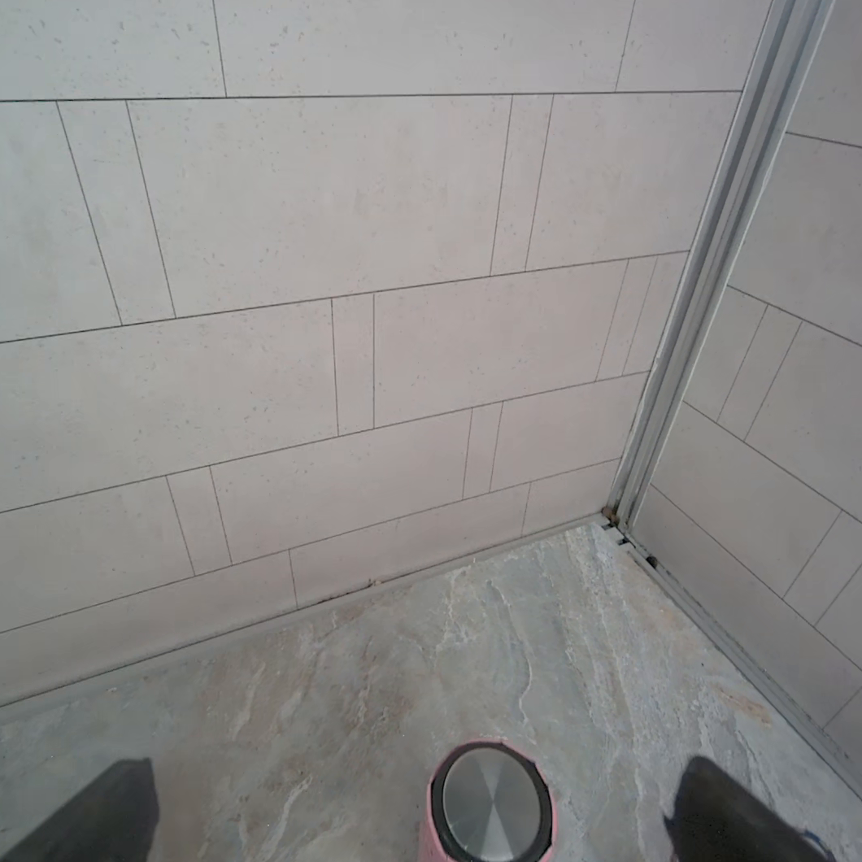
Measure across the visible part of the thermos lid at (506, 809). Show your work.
Physical size ≈ 5.7 cm
Opposite edges: (432, 809), (550, 809)
Apparent size = 550 - 432 = 118 px
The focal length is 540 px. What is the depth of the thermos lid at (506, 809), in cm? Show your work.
Depth = focal length · physical size / apparent size = 540 · 5.7 / 118 = 26.1 cm
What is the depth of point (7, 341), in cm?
36.6
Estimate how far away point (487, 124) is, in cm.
40.7
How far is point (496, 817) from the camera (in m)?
0.258
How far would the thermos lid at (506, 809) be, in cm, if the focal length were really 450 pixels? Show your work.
Depth = focal length · physical size / apparent size = 450 · 5.7 / 118 = 21.7 cm
